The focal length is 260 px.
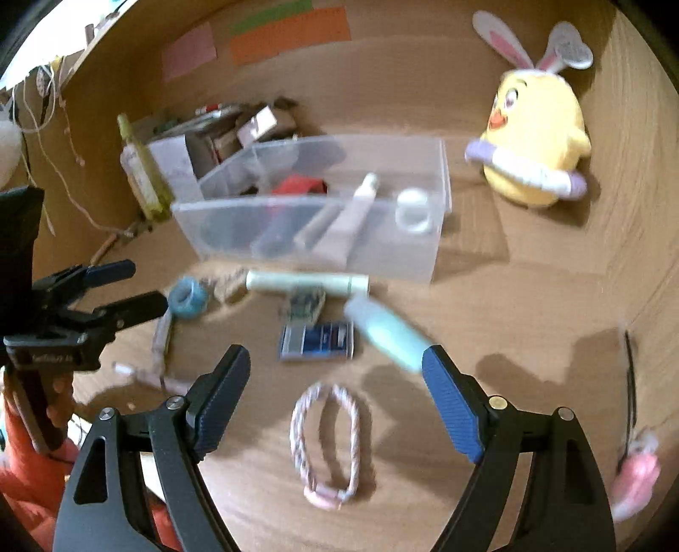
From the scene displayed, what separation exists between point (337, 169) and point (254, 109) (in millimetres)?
176

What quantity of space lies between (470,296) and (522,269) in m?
0.069

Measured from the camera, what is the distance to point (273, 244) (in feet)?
0.756

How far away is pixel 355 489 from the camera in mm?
104

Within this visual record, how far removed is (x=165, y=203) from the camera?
1.245ft

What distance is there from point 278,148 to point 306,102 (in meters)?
0.128

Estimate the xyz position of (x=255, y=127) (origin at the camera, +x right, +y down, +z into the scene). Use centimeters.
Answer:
(-12.2, -23.8, 33.8)

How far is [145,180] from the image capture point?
331 mm

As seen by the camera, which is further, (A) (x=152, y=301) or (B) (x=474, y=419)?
(A) (x=152, y=301)

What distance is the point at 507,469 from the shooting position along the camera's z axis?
41mm

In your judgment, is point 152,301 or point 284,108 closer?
point 152,301

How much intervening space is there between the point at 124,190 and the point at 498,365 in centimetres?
66.2

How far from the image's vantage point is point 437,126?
332 mm

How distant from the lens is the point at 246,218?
0.212 meters

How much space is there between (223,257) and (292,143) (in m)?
0.169

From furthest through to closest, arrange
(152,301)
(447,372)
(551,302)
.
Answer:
(551,302)
(152,301)
(447,372)

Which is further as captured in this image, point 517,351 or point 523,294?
point 523,294

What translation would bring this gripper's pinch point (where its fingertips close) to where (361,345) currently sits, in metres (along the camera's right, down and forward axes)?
(0.017, 0.007, 0.048)

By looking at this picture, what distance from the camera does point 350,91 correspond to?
327mm

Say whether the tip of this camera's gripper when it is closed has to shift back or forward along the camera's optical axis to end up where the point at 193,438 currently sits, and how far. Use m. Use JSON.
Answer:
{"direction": "back", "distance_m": 0.072}

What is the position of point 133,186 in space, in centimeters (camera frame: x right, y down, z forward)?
(-35.8, -17.1, 34.2)

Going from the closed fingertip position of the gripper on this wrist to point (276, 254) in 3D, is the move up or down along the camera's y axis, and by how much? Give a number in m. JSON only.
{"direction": "up", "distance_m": 0.063}

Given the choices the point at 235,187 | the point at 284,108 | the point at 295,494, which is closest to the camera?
the point at 295,494

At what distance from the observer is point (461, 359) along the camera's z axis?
0.155 m

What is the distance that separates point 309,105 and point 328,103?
0.110 ft

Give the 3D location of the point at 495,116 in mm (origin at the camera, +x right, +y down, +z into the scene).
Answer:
(190, -196, 220)

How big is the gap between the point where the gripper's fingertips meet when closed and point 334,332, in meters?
0.051
